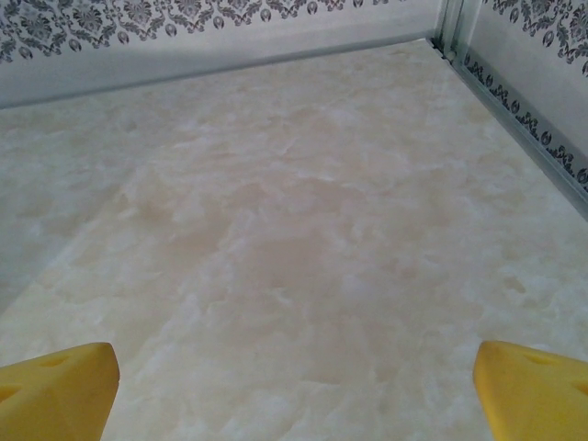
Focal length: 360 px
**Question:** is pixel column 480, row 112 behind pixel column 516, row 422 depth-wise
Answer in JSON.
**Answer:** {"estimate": true}

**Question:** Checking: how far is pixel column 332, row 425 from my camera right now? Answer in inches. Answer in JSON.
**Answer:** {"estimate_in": 7.9}

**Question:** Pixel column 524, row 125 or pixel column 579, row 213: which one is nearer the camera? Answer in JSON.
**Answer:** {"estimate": "pixel column 579, row 213"}

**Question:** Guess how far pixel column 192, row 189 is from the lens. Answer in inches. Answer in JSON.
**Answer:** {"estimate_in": 12.8}

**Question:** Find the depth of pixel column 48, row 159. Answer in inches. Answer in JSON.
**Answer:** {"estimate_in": 14.6}

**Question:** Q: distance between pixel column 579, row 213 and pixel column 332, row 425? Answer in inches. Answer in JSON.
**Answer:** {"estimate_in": 9.7}

